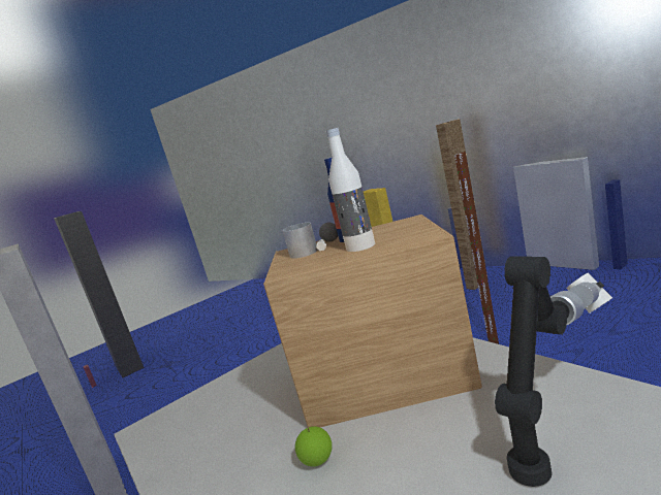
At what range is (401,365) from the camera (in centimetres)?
106.4

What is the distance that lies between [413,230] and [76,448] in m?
2.046

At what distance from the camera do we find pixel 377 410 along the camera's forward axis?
109.2 centimetres

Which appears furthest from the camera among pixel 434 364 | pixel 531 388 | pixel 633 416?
pixel 434 364

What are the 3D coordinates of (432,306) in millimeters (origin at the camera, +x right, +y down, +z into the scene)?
(241, 141, 1030)

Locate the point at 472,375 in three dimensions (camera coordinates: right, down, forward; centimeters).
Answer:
(35.2, 31.9, 107.7)

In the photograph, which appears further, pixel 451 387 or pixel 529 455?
pixel 451 387

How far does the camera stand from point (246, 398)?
4.332ft

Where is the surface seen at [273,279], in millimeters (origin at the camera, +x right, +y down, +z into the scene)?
(-135, 77, 1024)

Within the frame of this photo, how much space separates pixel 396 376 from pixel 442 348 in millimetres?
135

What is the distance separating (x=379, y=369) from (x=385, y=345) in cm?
6.5

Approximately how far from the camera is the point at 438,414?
1035mm

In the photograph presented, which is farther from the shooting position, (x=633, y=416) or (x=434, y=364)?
(x=434, y=364)

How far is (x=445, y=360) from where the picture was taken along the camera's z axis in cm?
106.4

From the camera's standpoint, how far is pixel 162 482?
3.442ft

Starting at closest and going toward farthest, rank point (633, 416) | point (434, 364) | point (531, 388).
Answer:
point (531, 388) → point (633, 416) → point (434, 364)

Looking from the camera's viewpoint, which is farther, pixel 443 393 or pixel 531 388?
pixel 443 393

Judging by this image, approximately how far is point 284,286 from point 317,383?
0.863 feet

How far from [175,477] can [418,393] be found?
629mm

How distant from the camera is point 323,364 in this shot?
3.466 feet

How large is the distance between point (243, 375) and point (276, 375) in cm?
13.3

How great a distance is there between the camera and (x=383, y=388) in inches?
42.40

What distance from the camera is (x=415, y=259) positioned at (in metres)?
1.001
